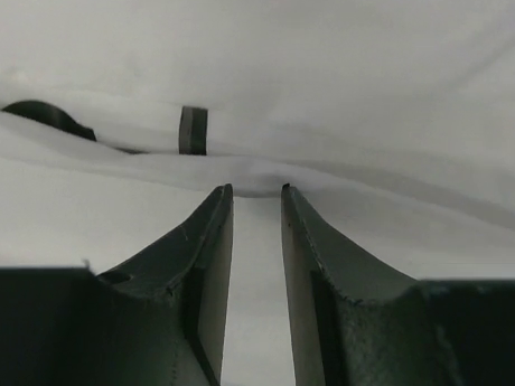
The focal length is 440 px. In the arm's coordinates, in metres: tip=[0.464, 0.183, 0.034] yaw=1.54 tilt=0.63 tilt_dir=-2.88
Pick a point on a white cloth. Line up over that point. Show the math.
White cloth: at (386, 34)
Going straight down, the gripper lands at: (266, 178)
Gap right in the image ~ 0.039 m
Gap up in the image ~ 0.054 m
Image right, in the arm's axes = (cos(yaw), sin(yaw)) = (cos(1.54), sin(1.54)) = (0.031, 1.000)
Image up, in the arm's axes = (-sin(yaw), cos(yaw)) = (-1.000, 0.031)
Move = gap right * image right + gap up * image up = 0.039 * (0.031, 1.000) + 0.054 * (-1.000, 0.031) = (-0.053, 0.041) m
Target = tip + move = (0.464, 0.183) + (-0.053, 0.041) = (0.411, 0.224) m
Length of the move = sqrt((-0.053)**2 + 0.041**2) = 0.067 m
Lined up already (within 0.02 m)? 0.067 >= 0.02, so no
